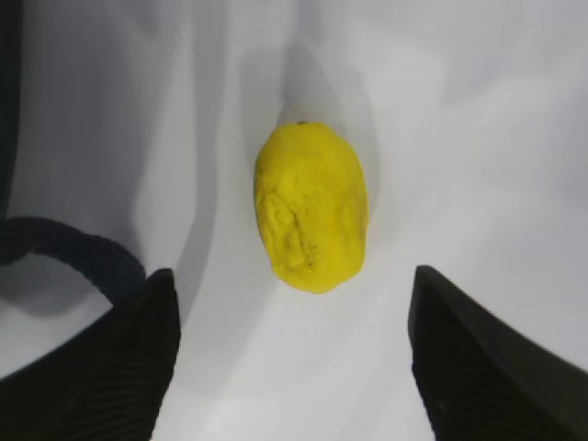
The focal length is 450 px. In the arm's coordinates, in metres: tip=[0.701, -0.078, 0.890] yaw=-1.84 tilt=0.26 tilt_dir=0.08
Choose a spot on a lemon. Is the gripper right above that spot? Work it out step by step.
Lemon: pixel (311, 207)
Going straight down, the gripper lands at: (302, 240)
Offset right in the image ≈ 0.004 m
Offset up in the image ≈ 0.015 m
Image right, in the arm's axes = (cos(yaw), sin(yaw)) = (cos(-1.84), sin(-1.84)) = (-0.266, -0.964)
Image up, in the arm's axes = (-sin(yaw), cos(yaw)) = (0.964, -0.266)
Move = offset right * image right + offset up * image up = 0.004 * (-0.266, -0.964) + 0.015 * (0.964, -0.266) = (0.013, -0.008) m
Target = tip + move = (0.701, -0.078) + (0.013, -0.008) = (0.714, -0.086) m
Length of the move = sqrt(0.013^2 + (-0.008)^2) = 0.015 m
Lined up (within 0.02 m)? 0.015 < 0.02, so yes
